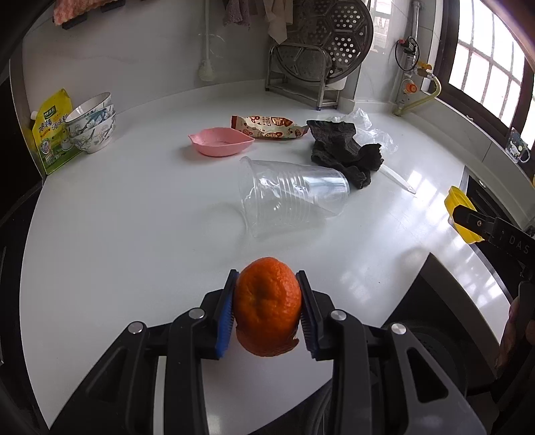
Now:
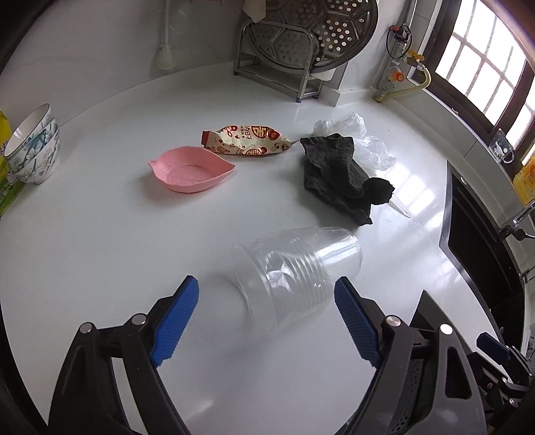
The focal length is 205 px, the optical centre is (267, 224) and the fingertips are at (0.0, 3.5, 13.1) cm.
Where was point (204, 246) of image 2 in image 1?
[223, 187]
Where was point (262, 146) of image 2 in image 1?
[279, 131]
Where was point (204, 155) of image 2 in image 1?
[232, 133]
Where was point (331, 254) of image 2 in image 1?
[319, 184]
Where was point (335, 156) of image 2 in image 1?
[337, 135]
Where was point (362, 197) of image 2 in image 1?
[358, 162]
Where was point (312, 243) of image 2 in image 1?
[303, 171]
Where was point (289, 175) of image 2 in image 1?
[300, 152]
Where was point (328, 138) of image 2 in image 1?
[331, 122]
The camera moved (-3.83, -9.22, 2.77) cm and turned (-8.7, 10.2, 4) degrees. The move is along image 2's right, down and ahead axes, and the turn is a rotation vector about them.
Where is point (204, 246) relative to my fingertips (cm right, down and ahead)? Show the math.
Same point in image 1: (223, 187)
Lens distortion: small
With the camera's turn undone = (223, 187) rotated by (8.7, -10.2, -4) degrees = (176, 155)
Shift in y = 155 - 246 = -91 px
Pixels from centre = 155 - 224 = -69 px
Depth = (focal length × move down - pixels from centre × move ahead) / shift = (205 × (-9.22) - (-69) × 2.77) / (-91) = (-1890.1 - (-191.13)) / (-91) = -1698.97 / (-91) = 18.7 cm
Right of the camera ≈ -6.0 cm
Down from the camera ≈ 2.1 cm
Offset = (right, down, depth) - fingertips = (-6.0, 2.1, 18.7) - (0.0, 3.5, 13.1) = (-6.0, -1.4, 5.6) cm
Between the fingers? no
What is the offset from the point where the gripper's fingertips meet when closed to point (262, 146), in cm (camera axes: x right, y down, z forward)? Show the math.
Same point in image 1: (279, 131)
Lens distortion: too large to triangulate
Depth by eye ≈ 24.9 cm
Right of the camera ≈ -0.6 cm
Down from the camera ≈ -9.9 cm
Offset = (right, down, depth) - fingertips = (-0.6, -9.9, 24.9) - (0.0, 3.5, 13.1) = (-0.6, -13.4, 11.8) cm
Between the fingers? no
